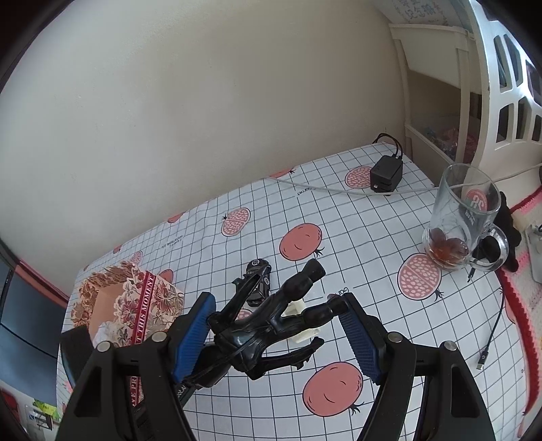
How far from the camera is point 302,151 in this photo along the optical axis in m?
0.482

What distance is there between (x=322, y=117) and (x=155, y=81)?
39.3cm

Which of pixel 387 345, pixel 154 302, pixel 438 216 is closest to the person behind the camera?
pixel 387 345

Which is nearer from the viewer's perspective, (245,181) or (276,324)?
(276,324)

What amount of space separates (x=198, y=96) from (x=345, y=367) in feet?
1.768

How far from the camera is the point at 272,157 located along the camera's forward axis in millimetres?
488

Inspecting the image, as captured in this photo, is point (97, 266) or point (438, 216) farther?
point (97, 266)

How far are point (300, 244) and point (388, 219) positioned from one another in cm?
14.7

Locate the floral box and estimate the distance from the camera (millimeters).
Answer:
[135,305], 237 millimeters

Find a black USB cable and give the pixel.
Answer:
[494, 326]

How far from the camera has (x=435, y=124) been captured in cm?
37.9

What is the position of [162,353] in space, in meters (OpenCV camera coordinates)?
(-0.044, 0.044, 0.064)

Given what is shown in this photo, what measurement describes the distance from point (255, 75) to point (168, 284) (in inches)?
17.23

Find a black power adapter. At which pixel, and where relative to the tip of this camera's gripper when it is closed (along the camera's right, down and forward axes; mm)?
(386,173), offset (183, -145, 167)

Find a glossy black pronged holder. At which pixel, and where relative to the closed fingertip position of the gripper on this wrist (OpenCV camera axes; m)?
[268, 326], offset (-0.004, 0.008, -0.028)

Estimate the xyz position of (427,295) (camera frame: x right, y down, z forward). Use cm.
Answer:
(19.3, 7.1, 20.4)

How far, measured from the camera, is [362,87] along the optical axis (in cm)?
35.2

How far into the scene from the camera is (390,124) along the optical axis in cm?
42.0

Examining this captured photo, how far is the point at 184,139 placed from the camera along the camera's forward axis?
421mm

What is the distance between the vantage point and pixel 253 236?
1.203ft

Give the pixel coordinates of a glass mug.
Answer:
(463,216)

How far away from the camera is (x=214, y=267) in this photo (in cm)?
35.7
